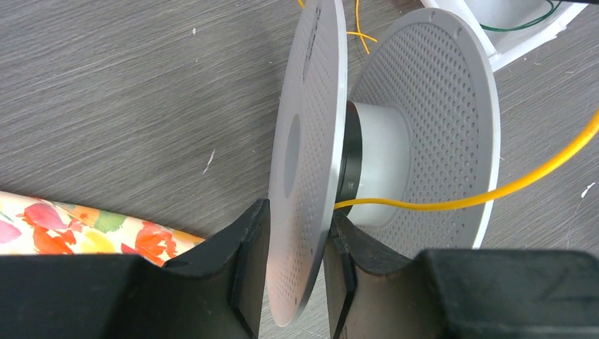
Will the fingertips stop short of the flowered cloth @ 70,229 if the gripper is pushed forward 17 mm? yes
Is the spool @ 424,106 supposed to come closer to the camera or go farther from the camera to get to the white box @ 523,46? farther
Please indicate whether the gripper jaws are to the right or left of the white box @ 523,46 in the image. left
